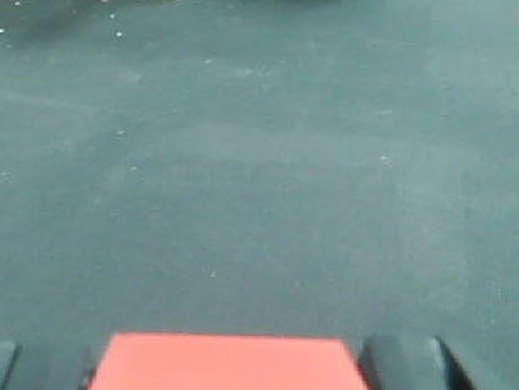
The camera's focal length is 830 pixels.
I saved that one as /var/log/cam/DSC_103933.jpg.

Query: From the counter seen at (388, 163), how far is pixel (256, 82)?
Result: around 20.3 cm
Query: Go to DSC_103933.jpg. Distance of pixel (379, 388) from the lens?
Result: around 9.8 cm
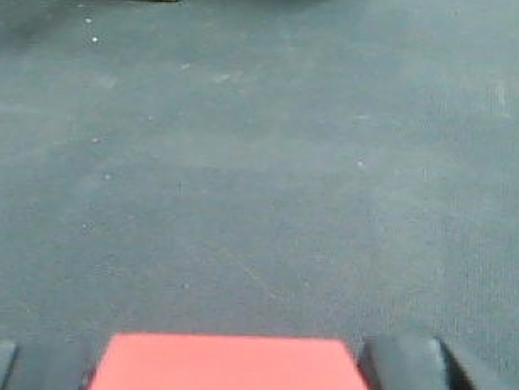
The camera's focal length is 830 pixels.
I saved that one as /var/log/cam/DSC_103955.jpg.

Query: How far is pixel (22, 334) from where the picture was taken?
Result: around 50.7 cm
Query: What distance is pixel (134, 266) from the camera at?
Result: around 57.5 cm
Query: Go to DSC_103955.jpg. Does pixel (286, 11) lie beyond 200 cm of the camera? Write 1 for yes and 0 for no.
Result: 0
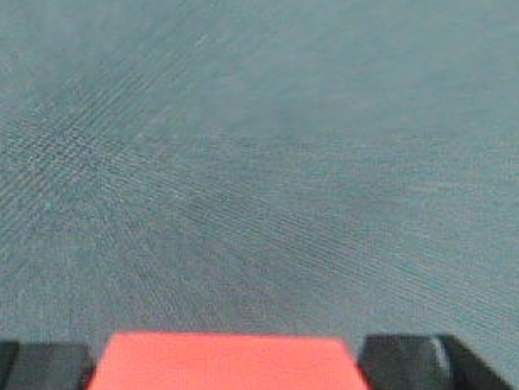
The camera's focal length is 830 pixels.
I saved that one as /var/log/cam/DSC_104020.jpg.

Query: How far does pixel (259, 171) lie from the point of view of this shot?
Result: around 25.2 cm
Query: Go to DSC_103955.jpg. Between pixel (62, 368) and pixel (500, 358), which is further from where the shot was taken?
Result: pixel (500, 358)
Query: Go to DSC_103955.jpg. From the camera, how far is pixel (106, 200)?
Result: around 64.9 cm
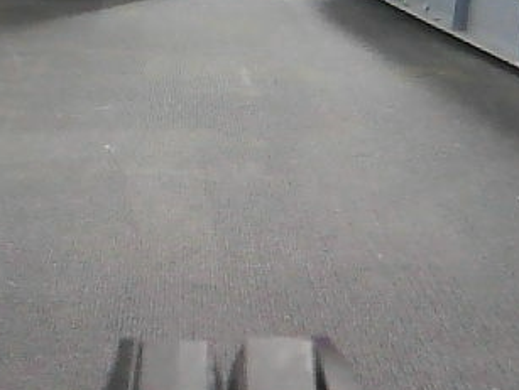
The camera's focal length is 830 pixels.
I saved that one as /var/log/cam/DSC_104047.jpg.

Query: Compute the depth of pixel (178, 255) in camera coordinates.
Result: around 47.9 cm
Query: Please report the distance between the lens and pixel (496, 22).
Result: around 87.6 cm
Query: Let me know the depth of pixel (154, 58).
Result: around 87.1 cm
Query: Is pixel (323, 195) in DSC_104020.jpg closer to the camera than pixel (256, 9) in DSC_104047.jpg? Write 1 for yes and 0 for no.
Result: 1
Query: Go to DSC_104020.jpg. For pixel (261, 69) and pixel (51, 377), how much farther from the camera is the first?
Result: around 16.2 cm
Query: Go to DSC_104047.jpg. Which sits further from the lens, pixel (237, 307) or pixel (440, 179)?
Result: pixel (440, 179)
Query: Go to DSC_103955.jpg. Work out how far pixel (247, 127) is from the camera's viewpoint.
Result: around 76.9 cm
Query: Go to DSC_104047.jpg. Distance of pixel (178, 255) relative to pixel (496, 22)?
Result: around 53.5 cm
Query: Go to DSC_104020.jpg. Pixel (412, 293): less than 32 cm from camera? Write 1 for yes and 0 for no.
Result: 1
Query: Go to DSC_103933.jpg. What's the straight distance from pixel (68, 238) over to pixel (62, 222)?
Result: around 2.5 cm
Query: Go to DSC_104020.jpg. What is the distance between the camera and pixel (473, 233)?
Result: around 25.3 cm
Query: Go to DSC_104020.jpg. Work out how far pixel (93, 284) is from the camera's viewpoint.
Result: around 23.6 cm
